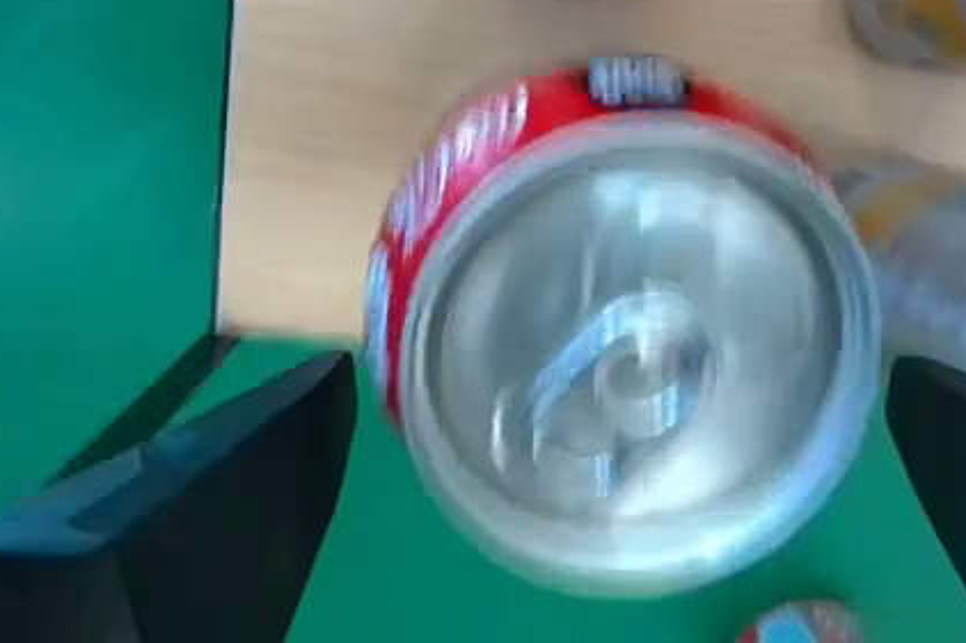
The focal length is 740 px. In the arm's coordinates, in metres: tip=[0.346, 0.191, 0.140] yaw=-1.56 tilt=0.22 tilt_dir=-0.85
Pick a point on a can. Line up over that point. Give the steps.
Can: at (626, 344)
Spot straight below the gripper: (627, 386)
Error right in the picture: about -0.002 m
Error up in the picture: about 0.009 m
Picture right, in the arm's axes = (cos(yaw), sin(yaw)) = (cos(-1.56), sin(-1.56)) = (0.011, -1.000)
Picture up, in the arm's axes = (-sin(yaw), cos(yaw)) = (1.000, 0.011)
Move = error right * picture right + error up * picture up = -0.002 * (0.011, -1.000) + 0.009 * (1.000, 0.011) = (0.009, 0.002) m
Goal = tip + move = (0.346, 0.191) + (0.009, 0.002) = (0.355, 0.193) m
Distance to move = sqrt(0.009^2 + 0.002^2) = 0.009 m
Lined up before the move (within 0.02 m)? 0.009 < 0.02, so yes
